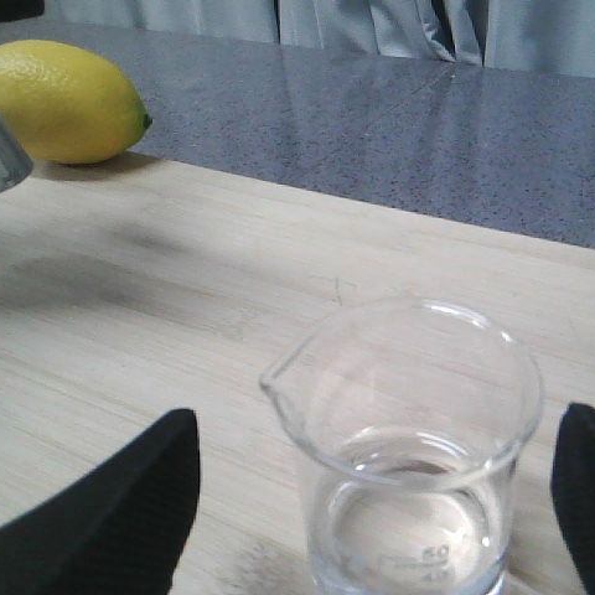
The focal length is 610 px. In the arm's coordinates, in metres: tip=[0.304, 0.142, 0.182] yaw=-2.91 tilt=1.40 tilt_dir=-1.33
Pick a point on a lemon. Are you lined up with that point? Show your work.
Lemon: pixel (66, 102)
Where the gripper would land if lowered vertically: (399, 585)
Error right in the picture ≈ -0.156 m
Error up in the picture ≈ 0.227 m
Picture right, in the arm's axes = (cos(yaw), sin(yaw)) = (cos(-2.91), sin(-2.91)) = (-0.973, -0.230)
Picture up, in the arm's axes = (-sin(yaw), cos(yaw)) = (0.230, -0.973)
Move = error right × picture right + error up × picture up = -0.156 × (-0.973, -0.230) + 0.227 × (0.230, -0.973) = (0.204, -0.185) m
Target = tip + move = (0.304, 0.142) + (0.204, -0.185) = (0.508, -0.043) m
Length of the move = √(0.204² + (-0.185)²) = 0.275 m
Lined up (within 0.02 m)? 0.275 ≥ 0.02, so no
